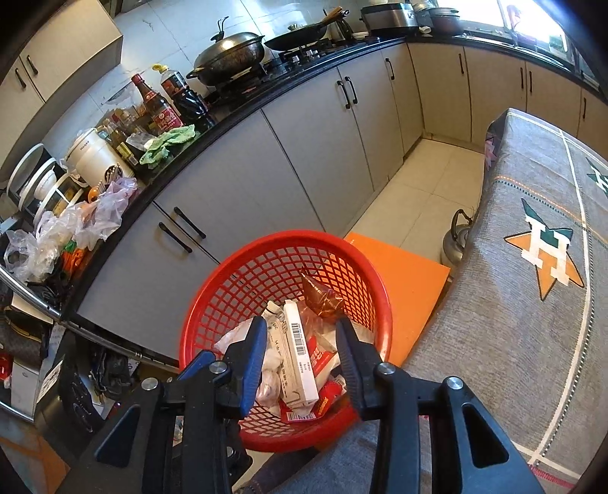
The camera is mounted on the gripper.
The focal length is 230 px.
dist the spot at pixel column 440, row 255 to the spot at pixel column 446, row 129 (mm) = 970
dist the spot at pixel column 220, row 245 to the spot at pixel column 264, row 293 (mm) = 437
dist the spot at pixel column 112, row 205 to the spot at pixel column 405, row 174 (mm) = 1404
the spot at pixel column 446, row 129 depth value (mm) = 1152
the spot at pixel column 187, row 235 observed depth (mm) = 585
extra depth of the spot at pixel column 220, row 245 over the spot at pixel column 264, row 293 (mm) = 381
